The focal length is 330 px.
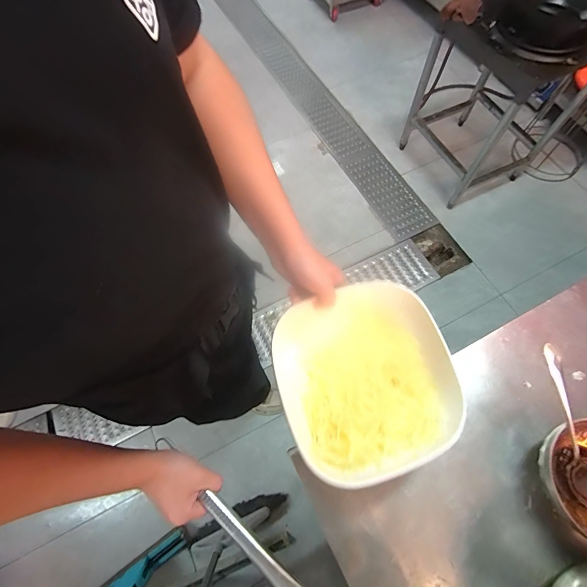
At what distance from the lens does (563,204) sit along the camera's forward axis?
1.789 m

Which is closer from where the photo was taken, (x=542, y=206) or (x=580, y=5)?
(x=580, y=5)

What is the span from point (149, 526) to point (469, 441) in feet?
4.454

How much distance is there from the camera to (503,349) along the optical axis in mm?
634

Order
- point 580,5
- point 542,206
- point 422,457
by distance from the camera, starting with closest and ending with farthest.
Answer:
1. point 422,457
2. point 580,5
3. point 542,206

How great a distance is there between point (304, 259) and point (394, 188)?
5.177 ft

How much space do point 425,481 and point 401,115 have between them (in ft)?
7.459

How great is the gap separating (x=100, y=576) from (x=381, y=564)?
1309 millimetres

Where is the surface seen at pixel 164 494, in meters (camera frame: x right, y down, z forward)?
(-0.172, 0.269, 0.445)

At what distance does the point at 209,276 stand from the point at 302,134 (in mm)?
1911

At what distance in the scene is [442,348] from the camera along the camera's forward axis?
0.485 metres

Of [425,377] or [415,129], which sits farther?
[415,129]

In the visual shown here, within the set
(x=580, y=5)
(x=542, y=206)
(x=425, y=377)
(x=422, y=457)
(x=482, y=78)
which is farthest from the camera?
(x=482, y=78)

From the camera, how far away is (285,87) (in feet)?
7.232

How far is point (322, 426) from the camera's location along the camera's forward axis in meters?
0.484

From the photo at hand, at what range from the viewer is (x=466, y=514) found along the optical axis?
1.734 feet

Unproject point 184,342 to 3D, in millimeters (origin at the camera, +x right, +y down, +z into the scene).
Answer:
(-126, 57, 387)

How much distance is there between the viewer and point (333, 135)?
2004 millimetres

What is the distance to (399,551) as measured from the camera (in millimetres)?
504

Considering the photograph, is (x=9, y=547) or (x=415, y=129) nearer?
(x=9, y=547)

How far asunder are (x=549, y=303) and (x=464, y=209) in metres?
1.249

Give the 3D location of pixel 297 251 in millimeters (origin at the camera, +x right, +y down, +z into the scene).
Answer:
(5, -58, 456)

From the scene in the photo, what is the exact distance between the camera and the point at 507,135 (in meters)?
2.037
